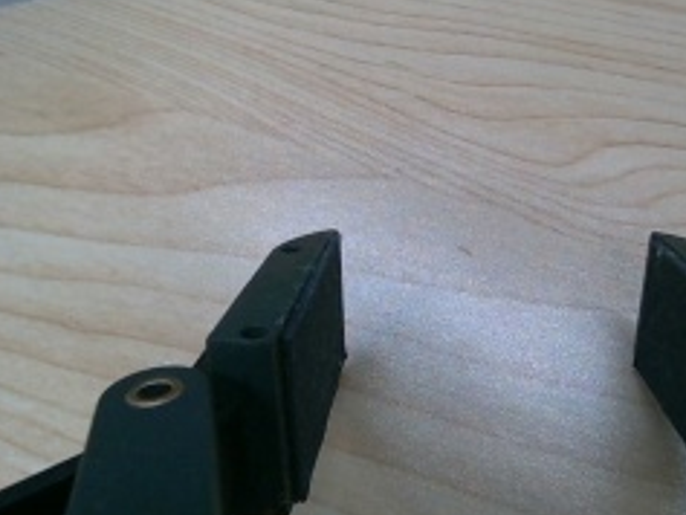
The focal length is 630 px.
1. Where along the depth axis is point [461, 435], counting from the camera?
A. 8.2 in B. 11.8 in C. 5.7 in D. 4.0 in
D
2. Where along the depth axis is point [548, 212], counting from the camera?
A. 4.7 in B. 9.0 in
A
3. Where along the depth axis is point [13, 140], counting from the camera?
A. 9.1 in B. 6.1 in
B
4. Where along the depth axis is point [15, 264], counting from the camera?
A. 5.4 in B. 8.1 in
A
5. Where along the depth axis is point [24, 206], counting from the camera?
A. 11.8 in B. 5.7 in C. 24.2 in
B
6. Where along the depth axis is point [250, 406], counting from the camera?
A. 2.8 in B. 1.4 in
A
